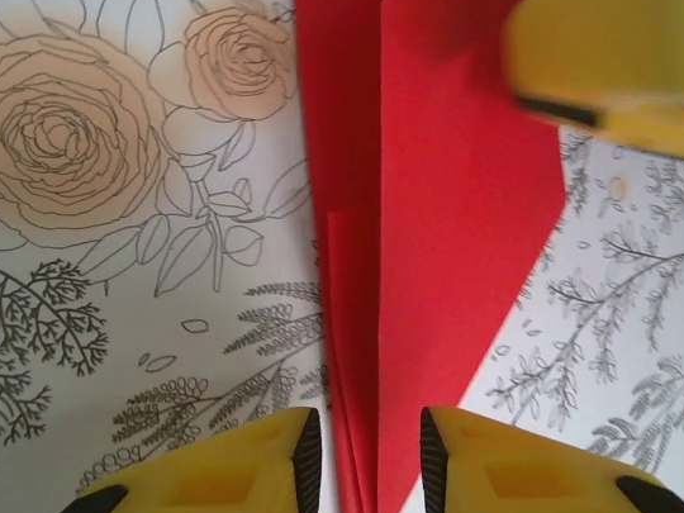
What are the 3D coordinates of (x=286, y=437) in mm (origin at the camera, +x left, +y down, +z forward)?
(9, 28, 78)

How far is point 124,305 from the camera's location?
0.103 meters

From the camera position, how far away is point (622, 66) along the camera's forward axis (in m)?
0.071

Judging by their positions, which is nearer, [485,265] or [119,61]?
[119,61]

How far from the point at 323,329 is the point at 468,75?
8.3 cm

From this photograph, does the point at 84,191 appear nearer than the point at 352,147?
Yes

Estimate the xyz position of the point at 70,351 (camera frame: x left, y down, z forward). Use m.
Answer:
(0.053, 0.019, 0.099)

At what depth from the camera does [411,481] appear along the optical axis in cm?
13.1

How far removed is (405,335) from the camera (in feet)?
0.428

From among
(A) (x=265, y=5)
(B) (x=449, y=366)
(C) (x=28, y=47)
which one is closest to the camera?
(C) (x=28, y=47)

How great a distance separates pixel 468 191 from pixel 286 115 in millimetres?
56

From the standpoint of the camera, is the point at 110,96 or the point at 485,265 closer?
the point at 110,96

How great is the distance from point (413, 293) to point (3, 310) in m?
0.091

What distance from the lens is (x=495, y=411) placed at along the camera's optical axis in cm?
14.8

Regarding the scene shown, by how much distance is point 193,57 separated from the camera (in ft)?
0.358

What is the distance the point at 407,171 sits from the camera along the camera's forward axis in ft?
0.426

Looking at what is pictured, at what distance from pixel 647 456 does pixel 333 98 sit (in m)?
0.174

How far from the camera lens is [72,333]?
0.324ft

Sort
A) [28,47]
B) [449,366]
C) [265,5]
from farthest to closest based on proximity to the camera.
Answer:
[449,366] > [265,5] > [28,47]

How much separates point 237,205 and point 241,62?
0.033m

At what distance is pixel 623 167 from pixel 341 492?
5.85 inches

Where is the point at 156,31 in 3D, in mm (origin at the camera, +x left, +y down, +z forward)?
(40, -48, 106)

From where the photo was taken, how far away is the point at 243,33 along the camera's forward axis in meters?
0.114
